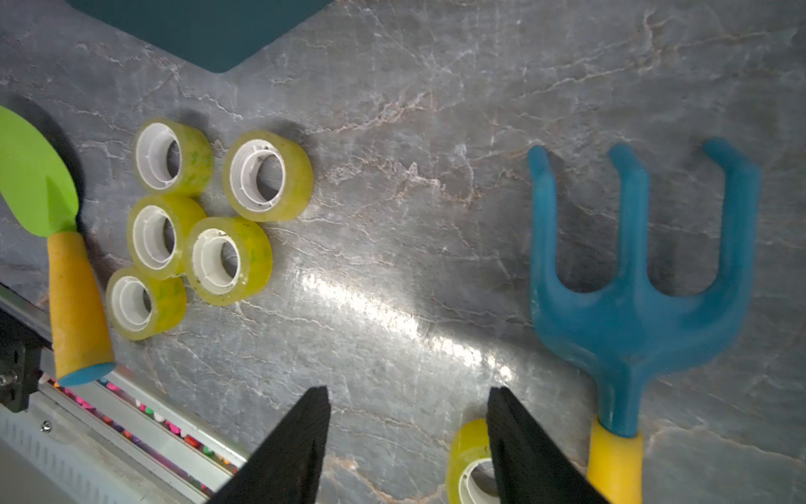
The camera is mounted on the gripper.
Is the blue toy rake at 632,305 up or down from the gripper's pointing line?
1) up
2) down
1)
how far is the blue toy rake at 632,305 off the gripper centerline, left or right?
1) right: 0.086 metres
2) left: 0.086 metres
1)
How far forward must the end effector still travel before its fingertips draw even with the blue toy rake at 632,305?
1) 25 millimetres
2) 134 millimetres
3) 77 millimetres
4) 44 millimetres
1)
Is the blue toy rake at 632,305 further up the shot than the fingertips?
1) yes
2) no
1)
